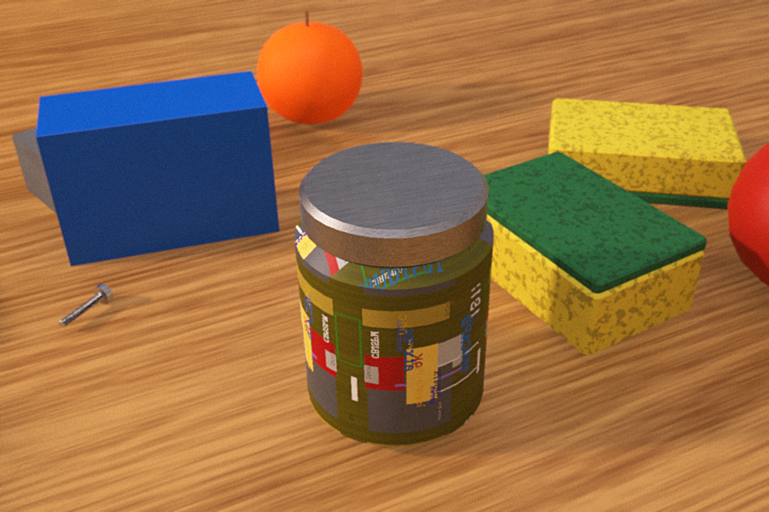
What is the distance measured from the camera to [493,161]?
1.699ft

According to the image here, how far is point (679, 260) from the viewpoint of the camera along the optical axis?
0.369 meters

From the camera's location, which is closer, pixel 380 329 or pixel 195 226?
pixel 380 329

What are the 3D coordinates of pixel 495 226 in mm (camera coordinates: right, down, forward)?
(52, -14, 397)

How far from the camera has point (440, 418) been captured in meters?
0.316

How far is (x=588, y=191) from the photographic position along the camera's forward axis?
1.333 ft

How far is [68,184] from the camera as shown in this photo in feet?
1.335

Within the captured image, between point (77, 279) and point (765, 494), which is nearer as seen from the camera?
point (765, 494)

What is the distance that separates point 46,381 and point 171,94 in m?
0.154

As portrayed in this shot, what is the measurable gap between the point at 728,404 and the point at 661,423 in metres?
0.031

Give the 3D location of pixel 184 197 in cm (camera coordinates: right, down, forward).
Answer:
(-10.0, -3.0, 42.8)

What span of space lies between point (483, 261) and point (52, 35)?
0.557 meters

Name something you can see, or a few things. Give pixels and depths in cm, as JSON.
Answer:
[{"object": "bolt", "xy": [99, 296], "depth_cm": 40.0}, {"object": "jar", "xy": [394, 290], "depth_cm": 27.8}]

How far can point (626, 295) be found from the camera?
358 millimetres

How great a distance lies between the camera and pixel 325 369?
0.312 m

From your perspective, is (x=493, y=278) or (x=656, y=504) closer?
(x=656, y=504)

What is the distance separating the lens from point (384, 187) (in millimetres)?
293

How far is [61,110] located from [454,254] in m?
0.234
